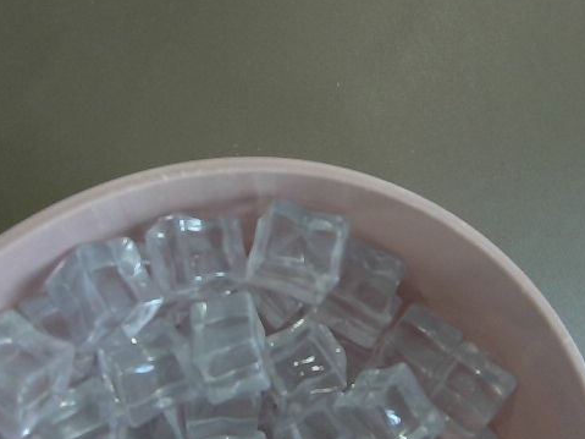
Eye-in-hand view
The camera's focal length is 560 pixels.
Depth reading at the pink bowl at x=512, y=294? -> The pink bowl at x=512, y=294 sits about 6.1 in away.
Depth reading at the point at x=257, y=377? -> The point at x=257, y=377 sits about 6.7 in away.
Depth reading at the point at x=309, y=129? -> The point at x=309, y=129 sits about 9.6 in away.
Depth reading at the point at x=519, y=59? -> The point at x=519, y=59 sits about 10.8 in away.
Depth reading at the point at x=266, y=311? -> The point at x=266, y=311 sits about 6.9 in away.
